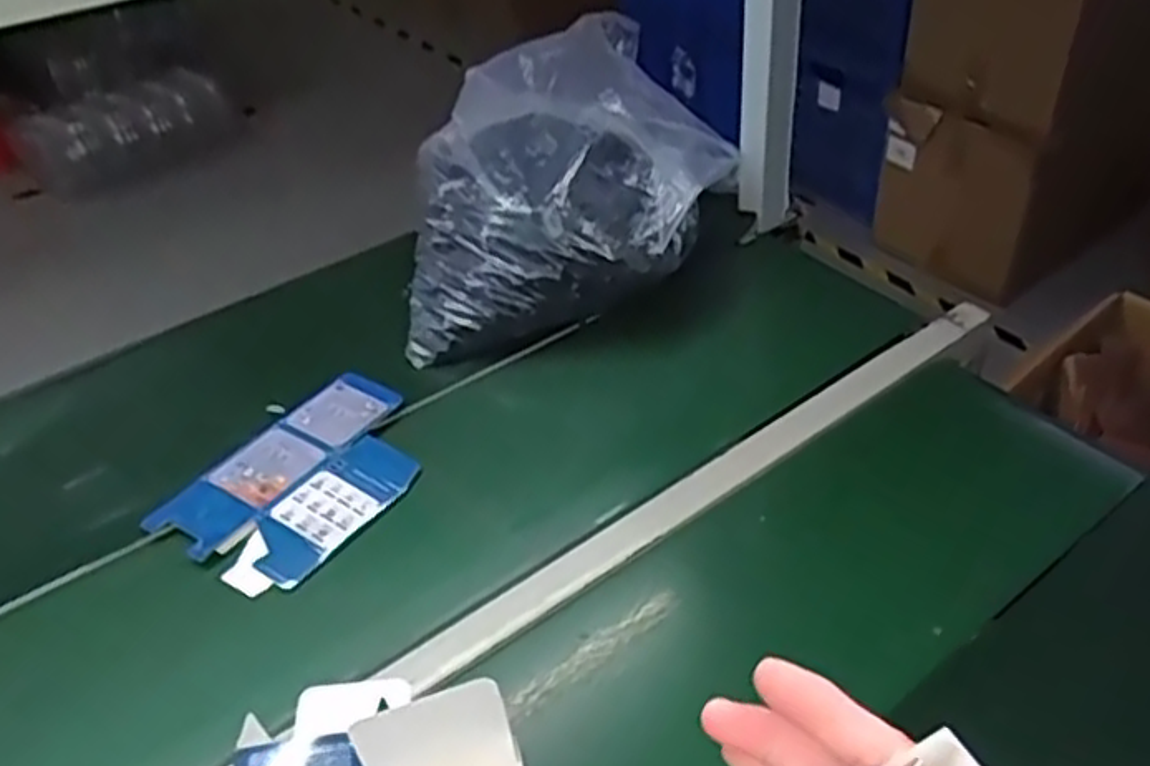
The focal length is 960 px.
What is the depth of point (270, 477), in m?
0.867
